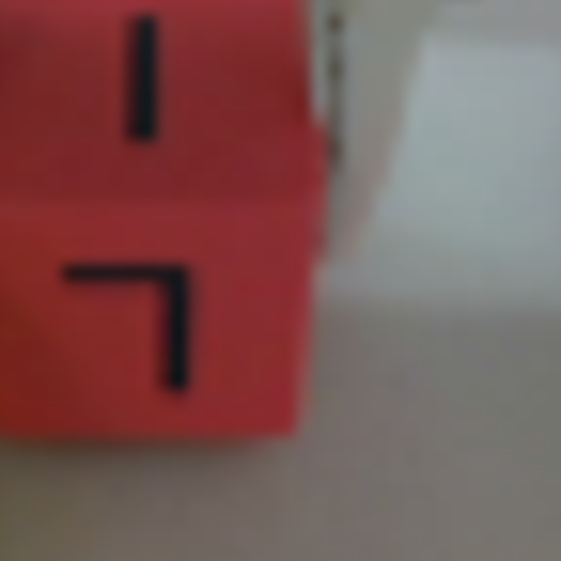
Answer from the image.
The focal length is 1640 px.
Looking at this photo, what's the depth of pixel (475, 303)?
19.0 cm
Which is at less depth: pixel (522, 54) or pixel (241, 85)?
pixel (241, 85)
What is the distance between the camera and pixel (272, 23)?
17.3 cm
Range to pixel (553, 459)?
17.7 cm
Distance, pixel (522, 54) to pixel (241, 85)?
6.4 cm
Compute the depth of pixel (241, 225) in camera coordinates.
15.9 cm
